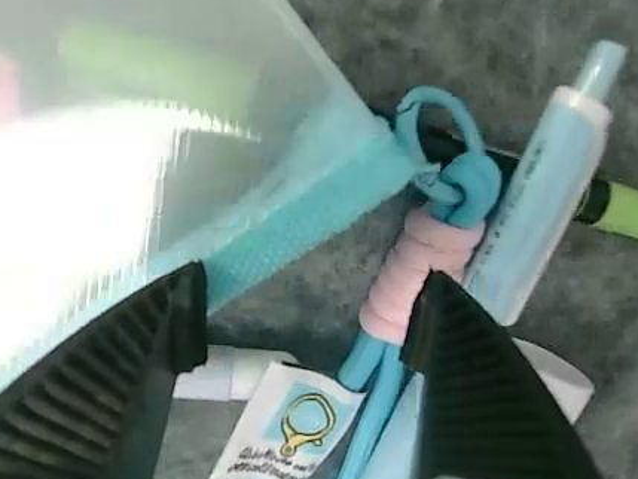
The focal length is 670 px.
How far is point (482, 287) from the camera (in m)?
0.138
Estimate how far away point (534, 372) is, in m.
0.099
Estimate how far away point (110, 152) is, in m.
0.148
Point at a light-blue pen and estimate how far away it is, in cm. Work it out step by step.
Position in the image: (567, 146)
Endpoints: (520, 164), (581, 194)
Span in the image = √((581 - 520)² + (194 - 164)²) = 68 px
Real span ≈ 1.3 cm
Distance = focal length · real span / span in the image = 670 · 1.3 / 68 = 12.8 cm
